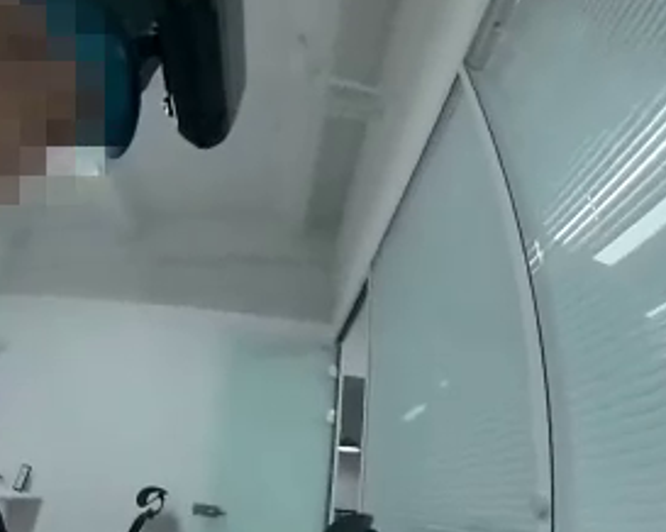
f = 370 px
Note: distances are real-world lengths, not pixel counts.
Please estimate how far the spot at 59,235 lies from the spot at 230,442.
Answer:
roughly 250.4 cm
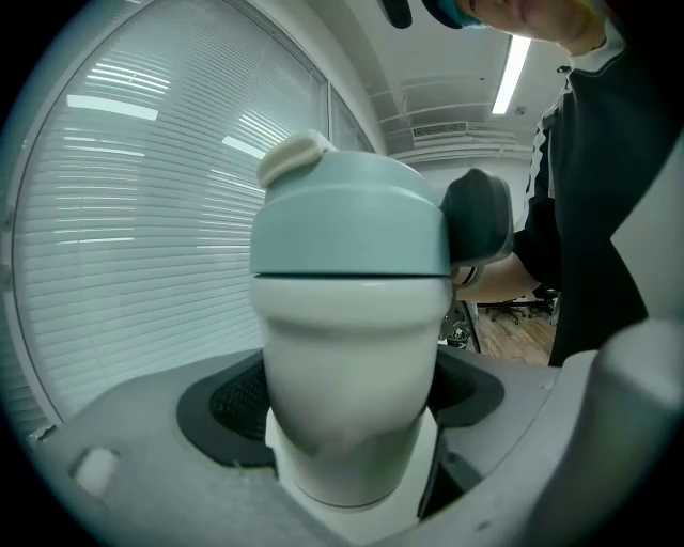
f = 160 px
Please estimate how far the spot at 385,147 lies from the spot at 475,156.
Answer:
roughly 157.8 cm
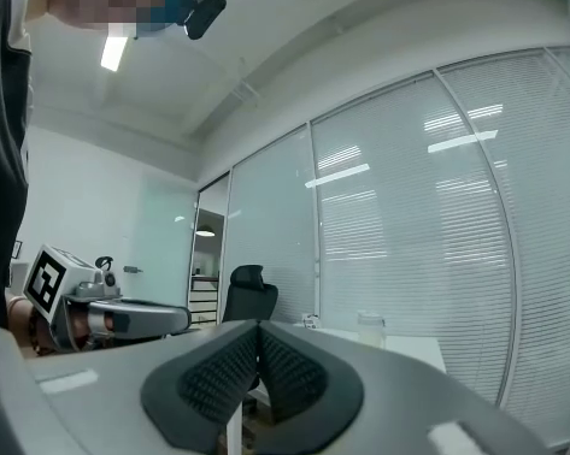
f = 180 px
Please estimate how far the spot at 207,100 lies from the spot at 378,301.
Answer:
roughly 290.6 cm
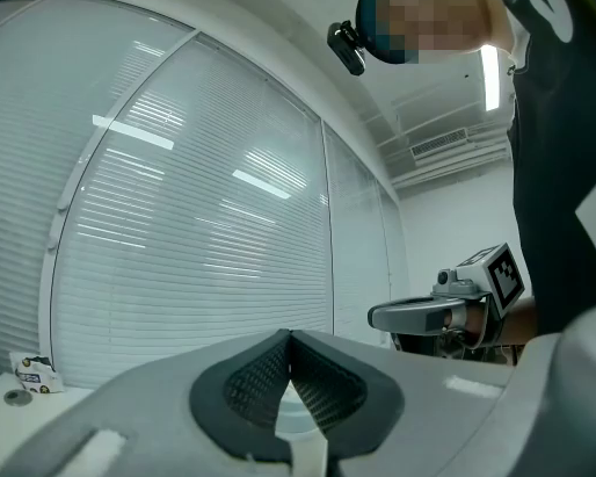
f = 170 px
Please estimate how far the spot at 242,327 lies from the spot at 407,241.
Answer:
roughly 291.6 cm
